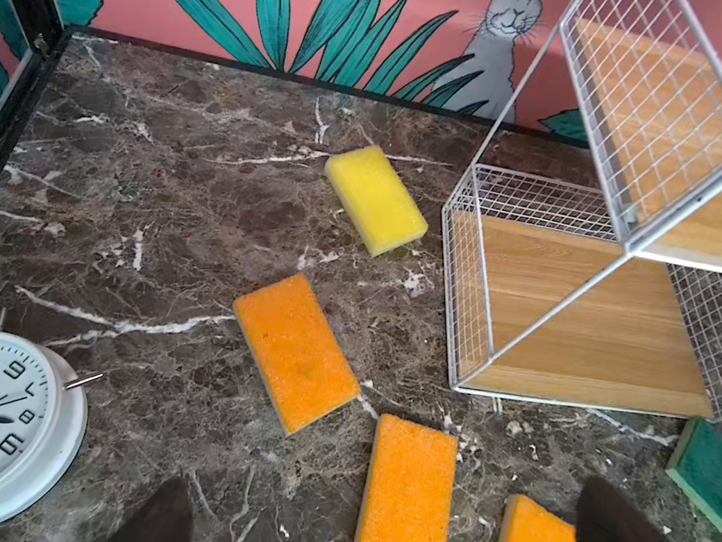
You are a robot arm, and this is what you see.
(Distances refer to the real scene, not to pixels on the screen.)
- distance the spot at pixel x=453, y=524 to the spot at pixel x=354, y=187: 0.311 meters
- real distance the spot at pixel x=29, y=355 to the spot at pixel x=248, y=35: 0.407 meters
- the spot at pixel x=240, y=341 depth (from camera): 0.424 meters
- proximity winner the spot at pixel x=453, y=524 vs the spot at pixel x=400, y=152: the spot at pixel x=453, y=524
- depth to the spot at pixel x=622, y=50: 0.323 meters
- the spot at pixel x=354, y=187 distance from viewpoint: 0.502 meters
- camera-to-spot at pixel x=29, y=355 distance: 0.340 meters
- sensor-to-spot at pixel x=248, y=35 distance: 0.566 meters
